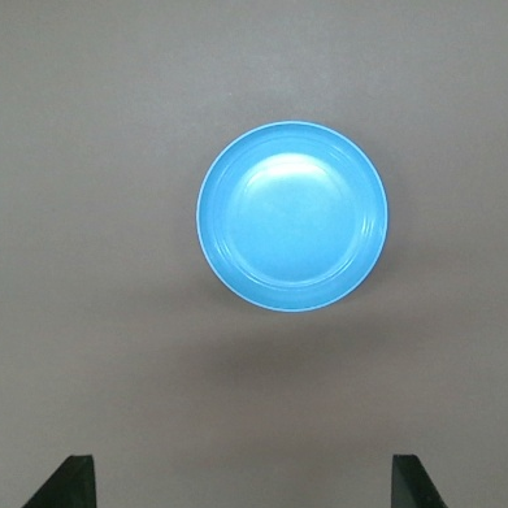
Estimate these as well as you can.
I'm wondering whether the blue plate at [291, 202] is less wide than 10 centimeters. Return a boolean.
False
